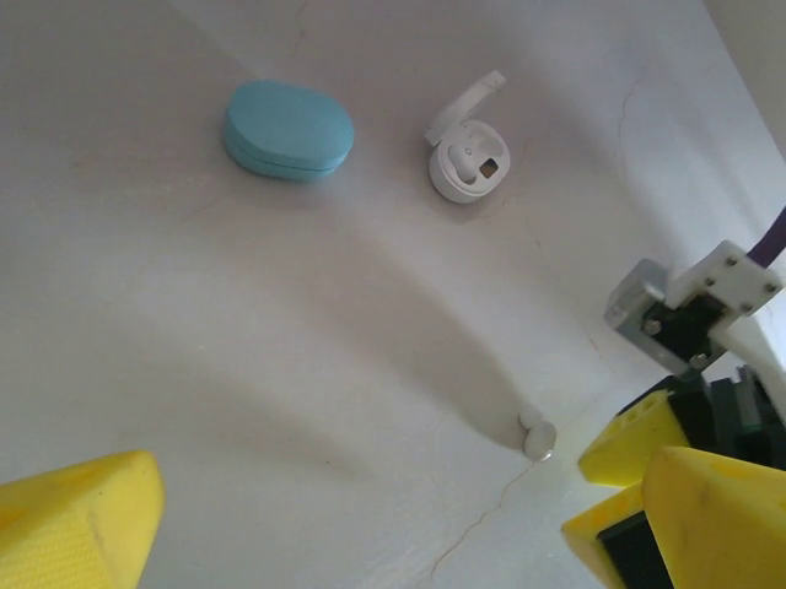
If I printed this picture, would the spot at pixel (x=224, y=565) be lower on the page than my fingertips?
yes
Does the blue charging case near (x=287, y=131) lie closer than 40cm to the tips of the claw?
yes
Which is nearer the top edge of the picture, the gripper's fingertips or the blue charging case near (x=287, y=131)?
the blue charging case near (x=287, y=131)
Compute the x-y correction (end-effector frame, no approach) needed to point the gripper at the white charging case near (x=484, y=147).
right: 5.1cm / up: 2.6cm
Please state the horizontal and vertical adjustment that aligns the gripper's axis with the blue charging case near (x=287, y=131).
left: 5.0cm / up: 4.4cm
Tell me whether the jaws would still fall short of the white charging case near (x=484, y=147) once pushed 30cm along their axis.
no
